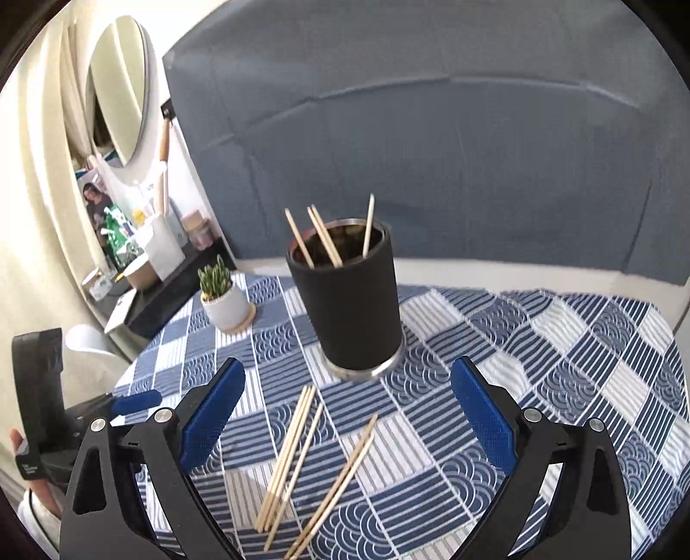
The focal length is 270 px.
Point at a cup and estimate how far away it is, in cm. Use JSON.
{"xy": [350, 302], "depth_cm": 24.6}
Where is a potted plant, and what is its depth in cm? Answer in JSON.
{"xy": [228, 309], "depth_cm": 40.8}
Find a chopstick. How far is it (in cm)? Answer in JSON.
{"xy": [317, 417], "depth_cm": 27.8}
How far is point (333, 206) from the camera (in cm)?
46.9
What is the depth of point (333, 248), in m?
0.296
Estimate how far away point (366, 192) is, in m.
0.425
